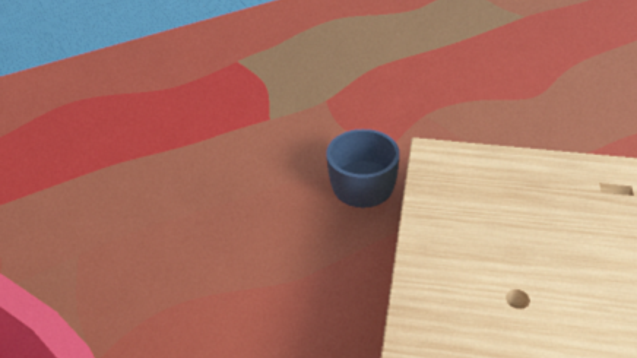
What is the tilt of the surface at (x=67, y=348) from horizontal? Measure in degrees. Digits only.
0

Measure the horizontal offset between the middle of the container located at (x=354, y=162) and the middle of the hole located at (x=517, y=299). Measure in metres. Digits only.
0.098

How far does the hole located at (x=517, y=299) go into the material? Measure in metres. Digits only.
0.008

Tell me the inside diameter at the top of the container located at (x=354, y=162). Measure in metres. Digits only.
0.028

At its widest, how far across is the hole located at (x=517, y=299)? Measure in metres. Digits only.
0.008

